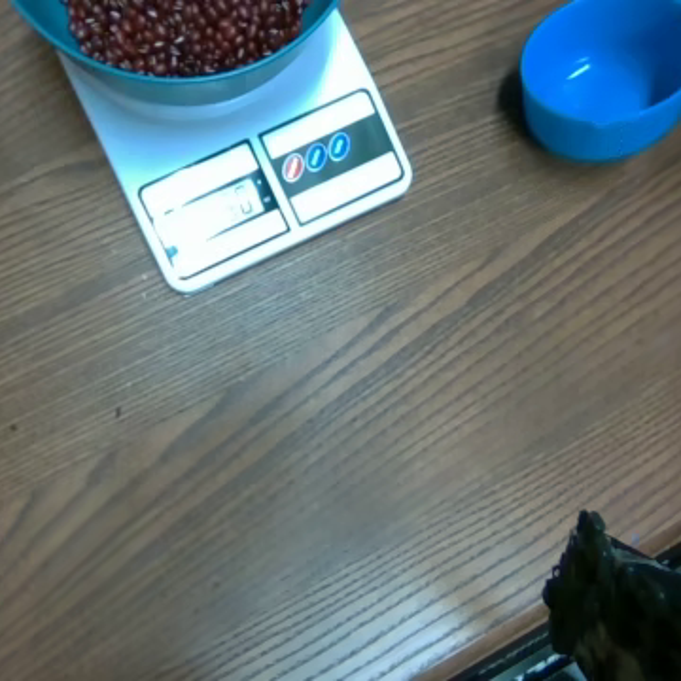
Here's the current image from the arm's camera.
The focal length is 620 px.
Please say whether the small blue scoop at 619,55 lies to the right of the robot's hand. (yes/no)
yes

If the end effector wanted to touch the blue bowl at 197,91, how should it shift along each of its own axes?
left: 36 mm, up: 52 mm, forward: 225 mm

Is the white scale at 248,171 less than 100 mm from the gripper's fingertips? (yes/no)
no

Forward gap along the gripper's pointing direction between gripper tips and the small blue scoop at 619,55?
about 315 mm

